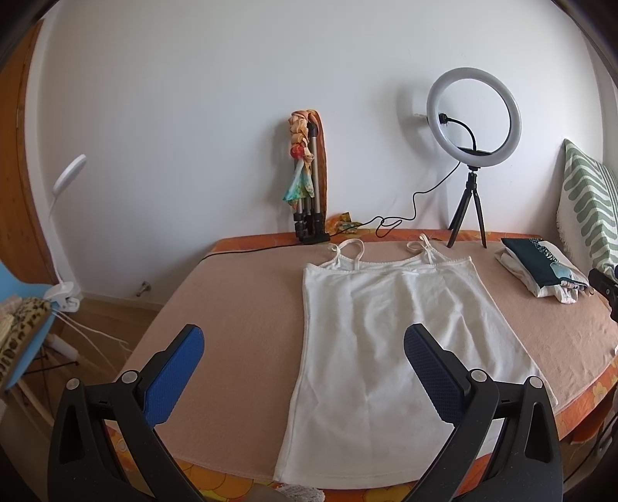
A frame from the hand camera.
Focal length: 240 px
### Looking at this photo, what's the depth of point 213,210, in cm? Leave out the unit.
68.7

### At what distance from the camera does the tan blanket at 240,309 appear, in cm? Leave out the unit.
41.0

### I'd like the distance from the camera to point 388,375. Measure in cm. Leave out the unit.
25.6

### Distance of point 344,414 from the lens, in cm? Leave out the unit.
22.1

